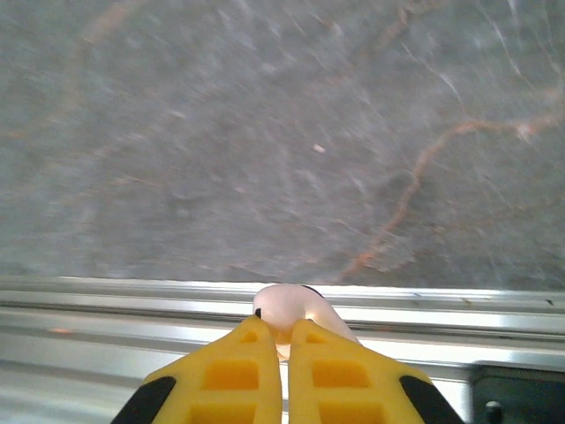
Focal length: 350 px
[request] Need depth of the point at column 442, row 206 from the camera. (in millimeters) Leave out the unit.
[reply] 170
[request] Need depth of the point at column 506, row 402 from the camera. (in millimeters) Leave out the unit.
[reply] 161
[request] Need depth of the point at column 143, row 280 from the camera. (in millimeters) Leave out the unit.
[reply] 231
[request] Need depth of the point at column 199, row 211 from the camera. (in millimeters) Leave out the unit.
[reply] 215
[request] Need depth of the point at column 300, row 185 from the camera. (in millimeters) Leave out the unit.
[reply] 193
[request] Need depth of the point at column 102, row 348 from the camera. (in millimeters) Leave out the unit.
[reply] 248
